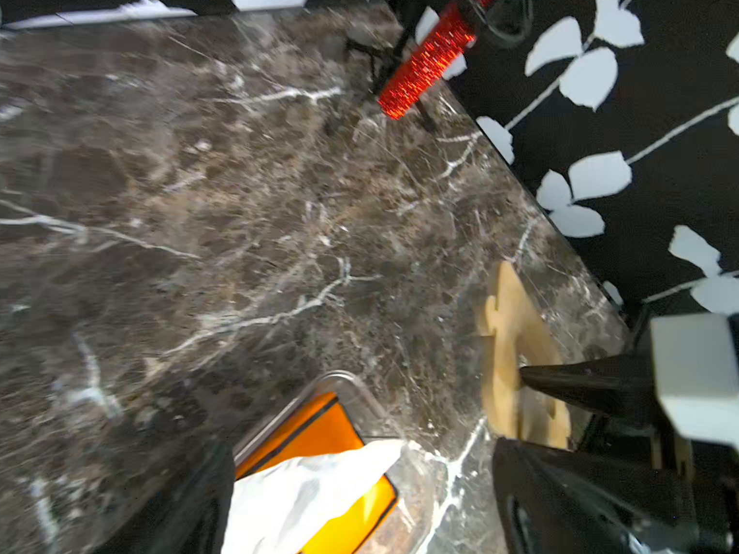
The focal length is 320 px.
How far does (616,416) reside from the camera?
0.209 meters

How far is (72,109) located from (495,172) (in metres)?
0.570

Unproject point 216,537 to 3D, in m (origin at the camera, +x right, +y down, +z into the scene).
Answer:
(-0.038, 0.061, 0.082)

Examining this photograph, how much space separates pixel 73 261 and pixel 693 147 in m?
0.764

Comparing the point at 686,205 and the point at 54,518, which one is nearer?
the point at 54,518

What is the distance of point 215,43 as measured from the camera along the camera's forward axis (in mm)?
411

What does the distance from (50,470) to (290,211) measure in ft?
0.911

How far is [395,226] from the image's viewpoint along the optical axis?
429 mm

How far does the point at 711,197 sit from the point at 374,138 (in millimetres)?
505

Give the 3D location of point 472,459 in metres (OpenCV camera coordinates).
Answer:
(0.111, 0.184, 0.357)

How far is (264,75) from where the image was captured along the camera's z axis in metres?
0.426

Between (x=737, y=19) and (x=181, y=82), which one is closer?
(x=181, y=82)

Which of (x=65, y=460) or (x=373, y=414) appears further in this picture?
(x=373, y=414)

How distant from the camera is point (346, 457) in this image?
17.5 centimetres

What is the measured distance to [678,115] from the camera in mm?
470

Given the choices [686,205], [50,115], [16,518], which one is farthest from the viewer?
[686,205]

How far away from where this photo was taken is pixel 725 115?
17.31 inches

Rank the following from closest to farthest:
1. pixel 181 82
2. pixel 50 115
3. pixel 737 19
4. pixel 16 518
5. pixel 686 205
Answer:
pixel 16 518, pixel 50 115, pixel 181 82, pixel 737 19, pixel 686 205

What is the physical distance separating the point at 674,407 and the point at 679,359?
1.5 centimetres

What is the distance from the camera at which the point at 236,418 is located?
278mm

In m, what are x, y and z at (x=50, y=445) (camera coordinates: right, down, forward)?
(-0.223, 0.111, 0.225)

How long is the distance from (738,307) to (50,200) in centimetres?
90.1

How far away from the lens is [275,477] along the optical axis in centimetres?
17.6
